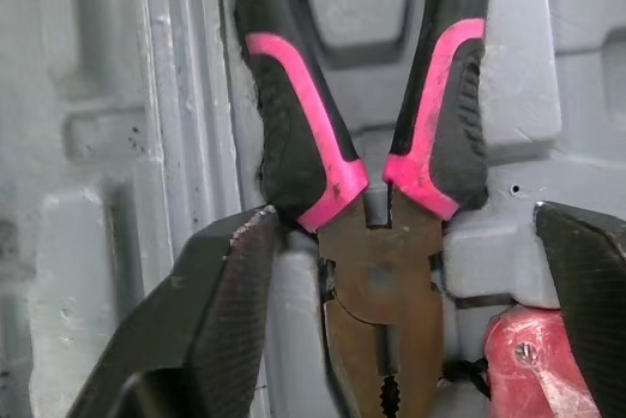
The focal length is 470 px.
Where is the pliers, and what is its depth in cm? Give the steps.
Pixel: (383, 305)
Endpoints: (260, 177), (486, 177)
Span in the image = 486 - 260 = 226 px
Physical span ~ 4.8 cm
Distance from the camera = focal length * physical span / span in the image = 470 * 4.8 / 226 = 10.0 cm
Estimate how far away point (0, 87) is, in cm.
11.6
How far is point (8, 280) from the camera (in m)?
0.115
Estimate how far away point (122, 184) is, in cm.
11.1
